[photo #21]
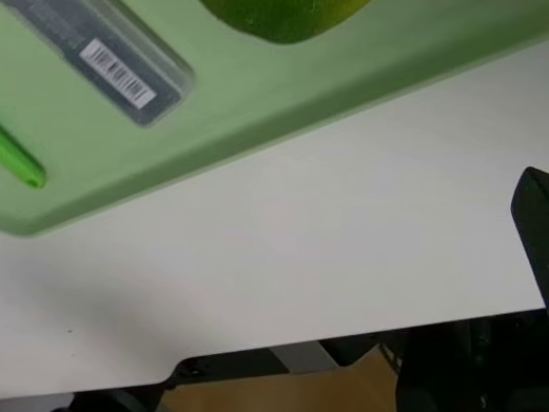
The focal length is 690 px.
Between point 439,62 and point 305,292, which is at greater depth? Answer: point 305,292
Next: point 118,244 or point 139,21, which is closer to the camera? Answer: point 139,21
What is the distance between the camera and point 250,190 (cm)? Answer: 33.3 centimeters
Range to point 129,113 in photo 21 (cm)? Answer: 29.6 centimeters
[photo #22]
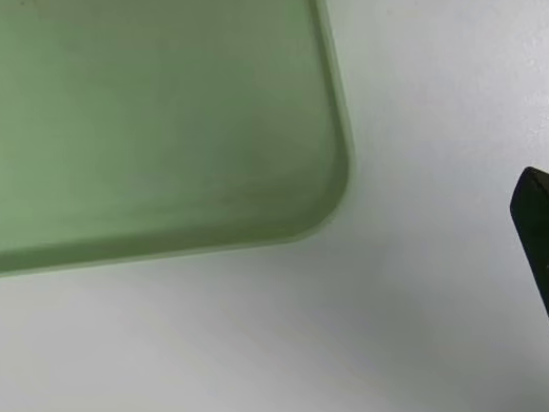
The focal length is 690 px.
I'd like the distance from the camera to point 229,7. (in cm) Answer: 24.6 centimeters
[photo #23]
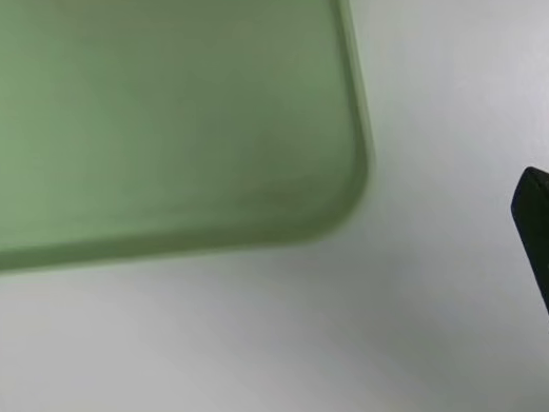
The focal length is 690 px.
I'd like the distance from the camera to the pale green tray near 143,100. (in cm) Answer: 26.6 centimeters
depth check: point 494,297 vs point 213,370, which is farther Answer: point 213,370
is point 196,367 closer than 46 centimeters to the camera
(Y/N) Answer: Y
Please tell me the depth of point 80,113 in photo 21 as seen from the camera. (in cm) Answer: 32.7 centimeters
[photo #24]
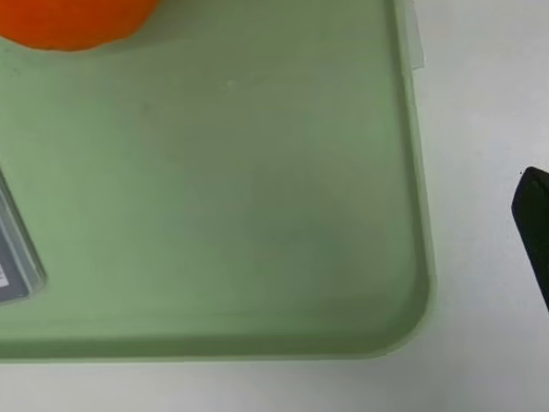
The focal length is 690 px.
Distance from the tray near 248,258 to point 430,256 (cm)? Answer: 7.6 centimeters
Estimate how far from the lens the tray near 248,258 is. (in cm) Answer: 29.8 centimeters
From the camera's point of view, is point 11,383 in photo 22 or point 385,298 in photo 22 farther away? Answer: point 11,383 in photo 22
